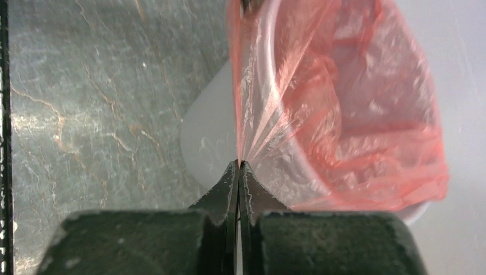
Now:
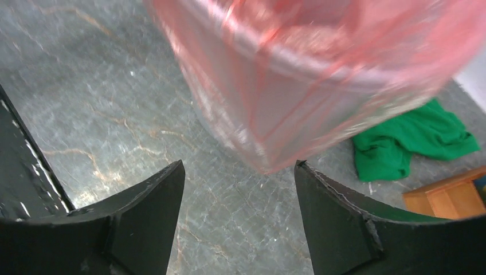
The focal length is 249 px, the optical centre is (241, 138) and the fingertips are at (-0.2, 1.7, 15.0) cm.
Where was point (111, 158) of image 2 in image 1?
[80, 131]
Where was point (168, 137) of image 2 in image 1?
[144, 139]
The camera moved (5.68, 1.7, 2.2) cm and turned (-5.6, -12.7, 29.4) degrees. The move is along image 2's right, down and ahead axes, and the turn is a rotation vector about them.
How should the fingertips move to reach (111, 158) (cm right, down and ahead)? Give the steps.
In image 1: (80, 131)
Lens distortion: small
Without the rotation = (80, 131) rotated by (5.6, 12.7, -29.4) degrees = (157, 168)
Disparity in x = 157 - 111 = 46 px
Pixels from centre = 157 - 241 = -84 px
Depth = (focal length * move right - pixels from centre * move ahead) / disparity = (249 * 5.68 - (-84) * 2.2) / 46 = (1414.32 - (-184.8)) / 46 = 1599.12 / 46 = 34.8 cm
Right of the camera ~ -18.4 cm
Down from the camera ~ 2.9 cm
Offset = (right, down, depth) - fingertips = (-18.4, 2.9, 34.8) - (-0.2, 1.7, 15.0) = (-18.2, 1.2, 19.8) cm
Between the fingers? no
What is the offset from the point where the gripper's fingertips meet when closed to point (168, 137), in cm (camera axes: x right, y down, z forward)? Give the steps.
In image 1: (144, 139)
Lens distortion: small
Without the rotation = (144, 139) rotated by (5.6, 12.7, -29.4) degrees = (208, 148)
Disparity in x = 208 - 168 = 40 px
Pixels from centre = 208 - 241 = -33 px
Depth = (focal length * move right - pixels from centre * move ahead) / disparity = (249 * 5.68 - (-33) * 2.2) / 40 = (1414.32 - (-72.6)) / 40 = 1486.92 / 40 = 37.2 cm
Right of the camera ~ -11.1 cm
Down from the camera ~ -0.2 cm
Offset = (right, down, depth) - fingertips = (-11.1, -0.2, 37.2) - (-0.2, 1.7, 15.0) = (-10.9, -1.9, 22.2) cm
Between the fingers? no
